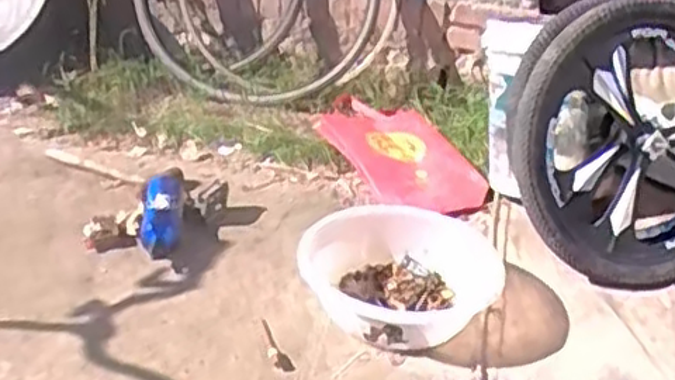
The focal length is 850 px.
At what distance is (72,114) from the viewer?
5.953ft

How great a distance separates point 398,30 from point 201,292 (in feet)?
2.70

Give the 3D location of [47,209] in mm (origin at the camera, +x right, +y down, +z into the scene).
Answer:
(-526, 34, 1569)

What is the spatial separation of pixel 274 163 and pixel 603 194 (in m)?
0.66

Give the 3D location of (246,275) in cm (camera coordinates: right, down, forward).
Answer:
(-15.4, 14.4, 145.4)

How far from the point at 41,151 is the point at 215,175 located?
1.200ft

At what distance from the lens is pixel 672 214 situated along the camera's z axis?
1550 mm

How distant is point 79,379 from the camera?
1.24 m

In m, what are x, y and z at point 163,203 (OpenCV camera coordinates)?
(-0.305, 0.023, 1.509)

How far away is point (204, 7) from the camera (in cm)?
196.5

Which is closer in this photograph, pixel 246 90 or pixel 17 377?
pixel 17 377

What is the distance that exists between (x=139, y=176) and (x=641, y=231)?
0.97 meters

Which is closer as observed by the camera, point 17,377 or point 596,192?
point 17,377

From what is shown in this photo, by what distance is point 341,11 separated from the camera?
1913 millimetres

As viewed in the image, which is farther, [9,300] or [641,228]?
[641,228]

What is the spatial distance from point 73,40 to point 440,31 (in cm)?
82.9

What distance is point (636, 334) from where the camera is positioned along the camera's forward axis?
1394 millimetres

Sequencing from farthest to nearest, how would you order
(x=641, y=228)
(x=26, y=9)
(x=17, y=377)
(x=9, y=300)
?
(x=26, y=9) > (x=641, y=228) > (x=9, y=300) > (x=17, y=377)

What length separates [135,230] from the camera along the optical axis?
151.9 centimetres

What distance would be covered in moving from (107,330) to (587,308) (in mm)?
788

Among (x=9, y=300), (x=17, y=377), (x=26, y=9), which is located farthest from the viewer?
(x=26, y=9)

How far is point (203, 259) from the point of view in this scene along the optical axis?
1489 mm

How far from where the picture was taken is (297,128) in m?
1.89
